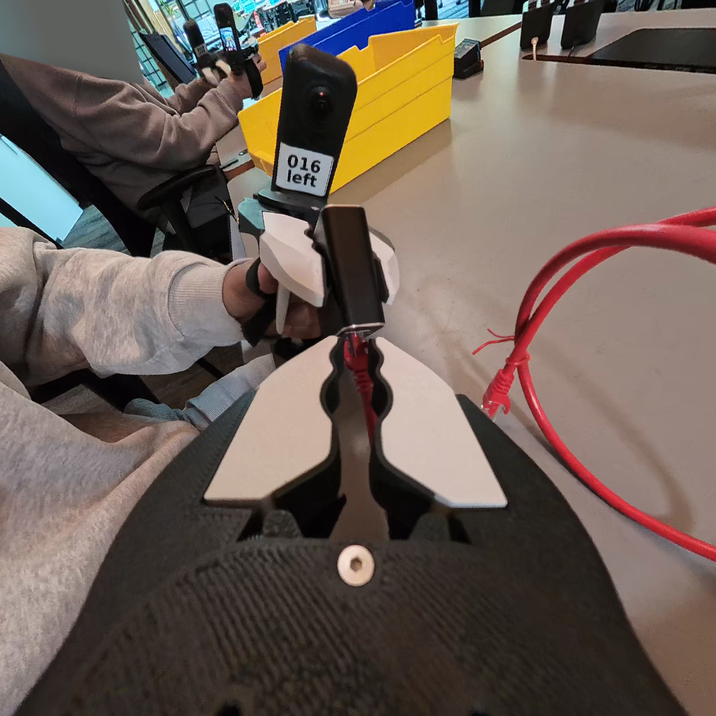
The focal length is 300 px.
(1) In three-dimensional space, how far apart are the red plug boot seen at (x=358, y=364) and the yellow bin seen at (x=391, y=100)?
Solution: Roughly 44 centimeters.
(2) Depth-wise, which is further back, the yellow bin seen at (x=391, y=100) or the red plug boot seen at (x=358, y=364)?
Solution: The yellow bin.
(3) Determine the additional camera distance of the point at (x=660, y=296) over the point at (x=591, y=500).
Solution: Roughly 5 centimeters.
(4) Give me the range from the camera to the point at (x=36, y=221).
Solution: Roughly 327 centimeters.
(5) which of the point at (x=116, y=629) and the point at (x=280, y=472) does the camera see from farther away
Solution: The point at (x=280, y=472).
(6) What's the camera depth reading for the point at (x=355, y=489)?
Solution: Roughly 20 centimeters.
(7) If you measured straight from the point at (x=36, y=221) to the point at (x=280, y=472) with a ruler, what would you get?
Solution: Roughly 496 centimeters.
